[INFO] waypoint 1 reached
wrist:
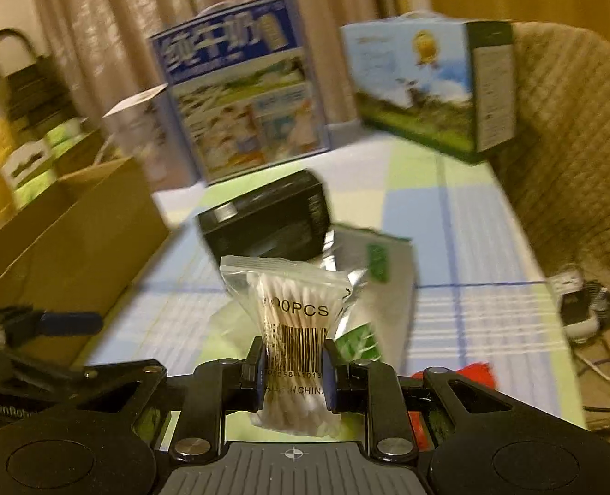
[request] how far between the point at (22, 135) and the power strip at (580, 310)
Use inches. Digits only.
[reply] 90.7
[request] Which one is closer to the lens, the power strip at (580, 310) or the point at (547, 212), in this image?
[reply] power strip at (580, 310)
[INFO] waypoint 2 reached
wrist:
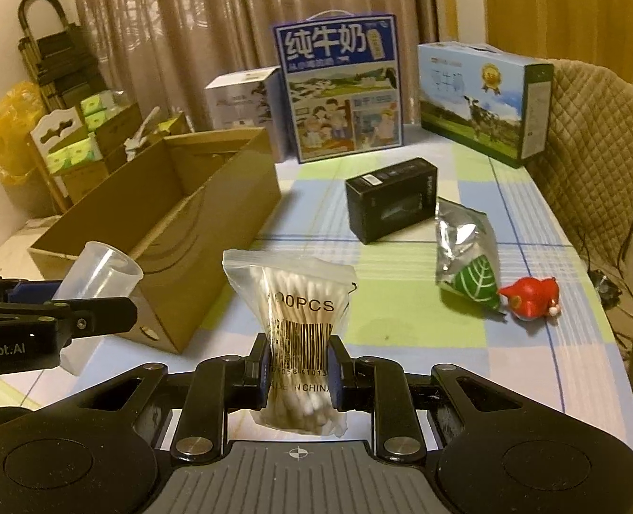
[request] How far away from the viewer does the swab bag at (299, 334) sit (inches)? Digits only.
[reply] 5.3
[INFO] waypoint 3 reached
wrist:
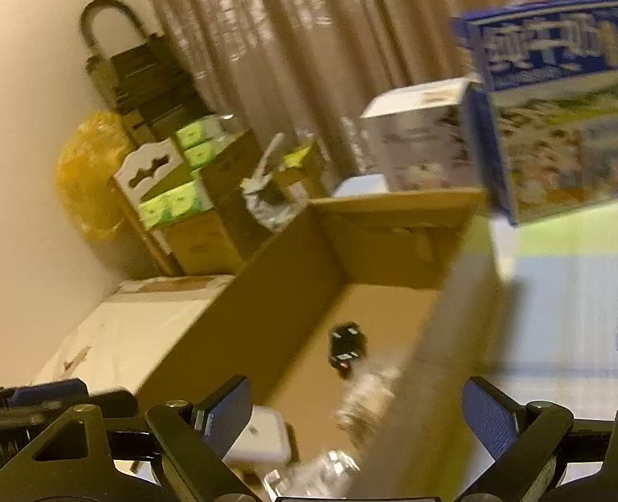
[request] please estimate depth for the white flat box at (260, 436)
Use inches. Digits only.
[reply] 13.7
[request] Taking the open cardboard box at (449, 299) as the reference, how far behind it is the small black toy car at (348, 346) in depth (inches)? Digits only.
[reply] 5.5
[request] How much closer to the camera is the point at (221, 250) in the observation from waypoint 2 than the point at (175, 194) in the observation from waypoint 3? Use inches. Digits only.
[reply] 31.2
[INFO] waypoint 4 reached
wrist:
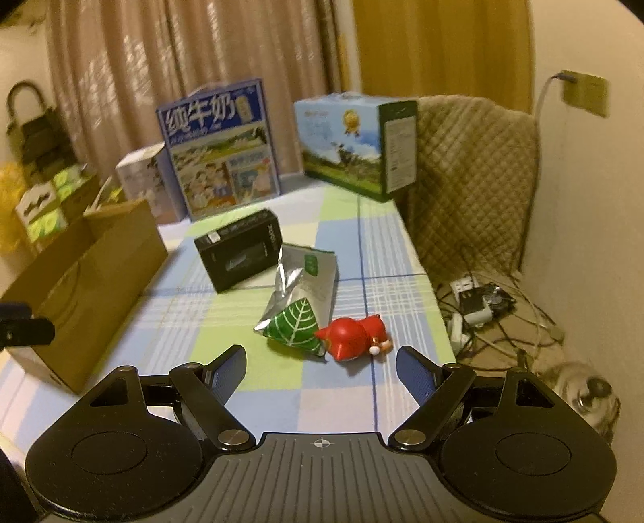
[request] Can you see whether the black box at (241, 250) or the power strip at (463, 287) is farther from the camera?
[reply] power strip
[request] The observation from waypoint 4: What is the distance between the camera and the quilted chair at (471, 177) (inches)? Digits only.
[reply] 27.8
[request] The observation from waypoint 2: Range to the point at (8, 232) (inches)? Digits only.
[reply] 50.7
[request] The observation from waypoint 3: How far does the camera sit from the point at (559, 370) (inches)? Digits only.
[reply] 12.4
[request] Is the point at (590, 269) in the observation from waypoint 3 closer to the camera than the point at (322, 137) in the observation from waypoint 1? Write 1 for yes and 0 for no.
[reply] 1
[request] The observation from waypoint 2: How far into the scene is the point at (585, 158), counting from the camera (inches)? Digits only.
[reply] 26.3
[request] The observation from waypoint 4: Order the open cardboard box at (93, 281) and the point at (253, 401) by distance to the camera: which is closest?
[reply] point at (253, 401)
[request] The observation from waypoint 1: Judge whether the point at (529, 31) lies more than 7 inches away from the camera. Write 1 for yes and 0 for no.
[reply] 1
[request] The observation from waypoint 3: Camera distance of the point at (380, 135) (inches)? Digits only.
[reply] 21.3
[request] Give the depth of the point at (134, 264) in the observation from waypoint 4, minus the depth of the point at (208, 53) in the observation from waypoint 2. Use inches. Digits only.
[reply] -42.0
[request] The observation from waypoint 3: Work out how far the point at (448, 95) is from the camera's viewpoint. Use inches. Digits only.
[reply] 19.0
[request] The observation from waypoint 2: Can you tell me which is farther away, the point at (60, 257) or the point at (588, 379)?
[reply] point at (60, 257)
